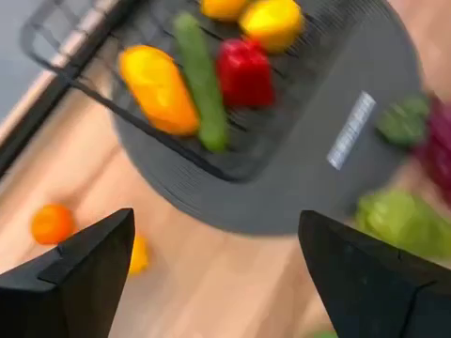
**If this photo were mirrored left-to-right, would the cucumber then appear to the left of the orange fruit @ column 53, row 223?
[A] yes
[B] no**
[A] yes

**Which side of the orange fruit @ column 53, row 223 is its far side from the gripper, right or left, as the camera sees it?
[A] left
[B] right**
[A] left

